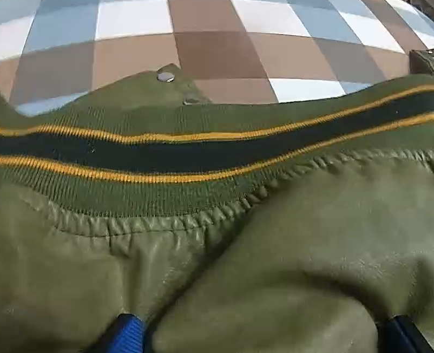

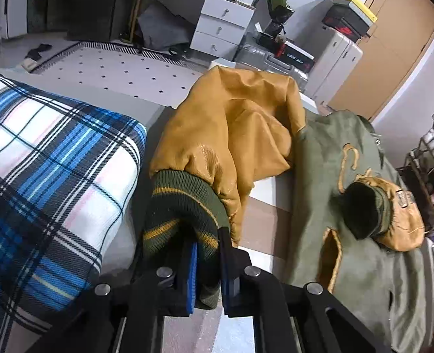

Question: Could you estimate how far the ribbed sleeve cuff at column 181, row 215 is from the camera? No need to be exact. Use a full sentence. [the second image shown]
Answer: The ribbed sleeve cuff at column 181, row 215 lies at roughly 10 cm from the camera.

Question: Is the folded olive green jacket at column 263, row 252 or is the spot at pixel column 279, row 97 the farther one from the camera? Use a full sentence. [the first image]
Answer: Between the folded olive green jacket at column 263, row 252 and the spot at pixel column 279, row 97, the more distant from the lens is the spot at pixel column 279, row 97.

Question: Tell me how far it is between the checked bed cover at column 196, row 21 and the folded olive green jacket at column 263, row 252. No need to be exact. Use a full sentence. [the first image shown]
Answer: distance from the checked bed cover at column 196, row 21 to the folded olive green jacket at column 263, row 252 is roughly 21 cm

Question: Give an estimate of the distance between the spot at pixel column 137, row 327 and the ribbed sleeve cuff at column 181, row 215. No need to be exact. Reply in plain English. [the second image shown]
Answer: Straight-line distance, the spot at pixel column 137, row 327 to the ribbed sleeve cuff at column 181, row 215: 6 cm.

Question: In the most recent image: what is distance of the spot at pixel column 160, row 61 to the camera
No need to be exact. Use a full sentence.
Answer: Looking through the camera, the spot at pixel column 160, row 61 is about 110 cm away.

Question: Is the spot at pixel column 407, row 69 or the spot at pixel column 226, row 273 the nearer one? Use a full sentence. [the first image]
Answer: When the spot at pixel column 407, row 69 and the spot at pixel column 226, row 273 are compared by distance to the camera, the closer is the spot at pixel column 226, row 273.

